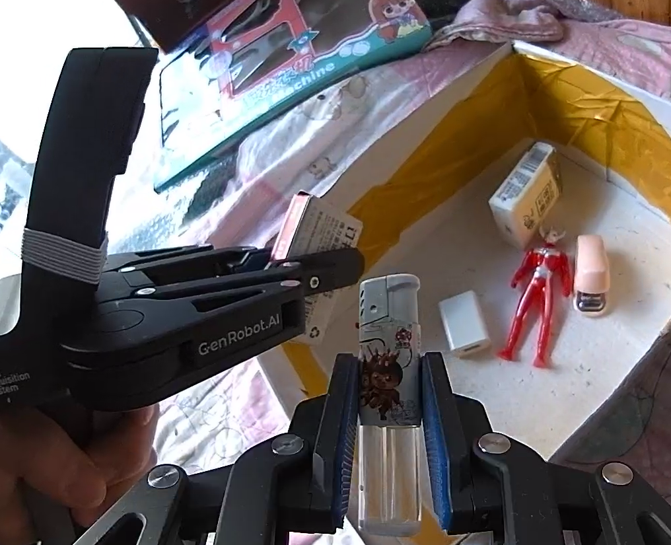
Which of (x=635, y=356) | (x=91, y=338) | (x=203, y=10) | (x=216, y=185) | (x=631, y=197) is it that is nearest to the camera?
(x=91, y=338)

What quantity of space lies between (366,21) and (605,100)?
0.361m

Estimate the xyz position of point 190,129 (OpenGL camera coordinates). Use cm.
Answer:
(-23.6, 22.4, -59.2)

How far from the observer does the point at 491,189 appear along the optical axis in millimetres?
354

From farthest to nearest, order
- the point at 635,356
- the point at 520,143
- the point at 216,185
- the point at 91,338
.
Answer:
the point at 216,185
the point at 520,143
the point at 635,356
the point at 91,338

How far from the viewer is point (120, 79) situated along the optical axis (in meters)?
0.093

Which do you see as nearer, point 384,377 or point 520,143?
point 384,377

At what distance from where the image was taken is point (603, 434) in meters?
0.218

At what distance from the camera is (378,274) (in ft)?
1.192

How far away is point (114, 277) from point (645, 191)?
36.4 cm

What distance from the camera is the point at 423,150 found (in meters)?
0.308

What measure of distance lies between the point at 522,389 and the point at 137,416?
0.247 meters

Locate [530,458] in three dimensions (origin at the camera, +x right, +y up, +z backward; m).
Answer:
(0.039, -0.039, -0.070)

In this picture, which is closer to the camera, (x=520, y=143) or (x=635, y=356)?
(x=635, y=356)

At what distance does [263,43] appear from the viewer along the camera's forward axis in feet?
1.841

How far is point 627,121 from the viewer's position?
226 mm

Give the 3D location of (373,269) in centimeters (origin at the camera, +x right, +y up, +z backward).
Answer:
(3.3, 0.2, -36.0)

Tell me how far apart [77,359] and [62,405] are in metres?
0.041

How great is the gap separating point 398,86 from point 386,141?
9.57 inches

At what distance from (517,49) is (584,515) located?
0.330 metres

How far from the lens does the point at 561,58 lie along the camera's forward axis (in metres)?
0.240

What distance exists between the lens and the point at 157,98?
652mm

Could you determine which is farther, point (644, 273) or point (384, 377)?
point (644, 273)
